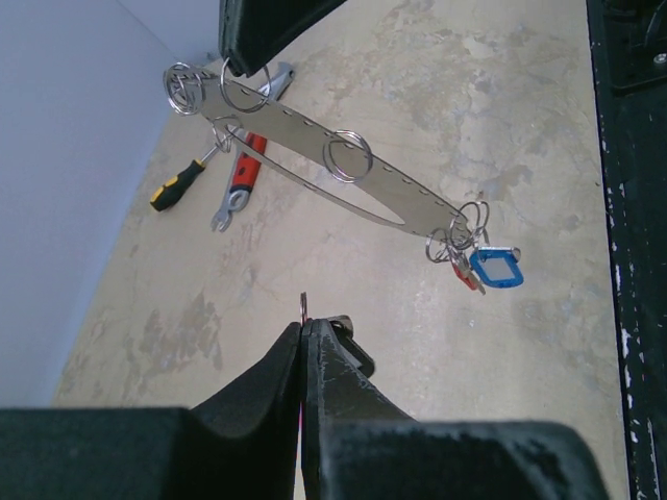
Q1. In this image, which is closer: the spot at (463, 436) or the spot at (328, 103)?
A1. spot at (463, 436)

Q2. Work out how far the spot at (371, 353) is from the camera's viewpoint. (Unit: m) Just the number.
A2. 0.385

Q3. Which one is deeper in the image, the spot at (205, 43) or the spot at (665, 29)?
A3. spot at (205, 43)

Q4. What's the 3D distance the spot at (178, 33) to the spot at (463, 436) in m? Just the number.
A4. 1.005

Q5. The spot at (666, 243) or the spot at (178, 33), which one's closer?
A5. spot at (666, 243)

